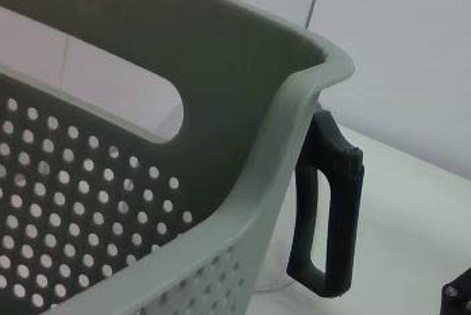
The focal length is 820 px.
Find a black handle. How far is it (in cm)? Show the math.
Location: (325, 152)
Endpoints: (316, 293), (335, 122)
Size in pixels = sqrt((335 - 316)**2 + (293 - 122)**2) = 172 px
Real size ~ 10.2 cm
Distance from the camera = focal length * real size / size in pixels = 820 * 10.2 / 172 = 48.6 cm
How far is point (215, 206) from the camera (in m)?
0.322
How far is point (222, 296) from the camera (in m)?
0.255
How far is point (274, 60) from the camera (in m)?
0.293
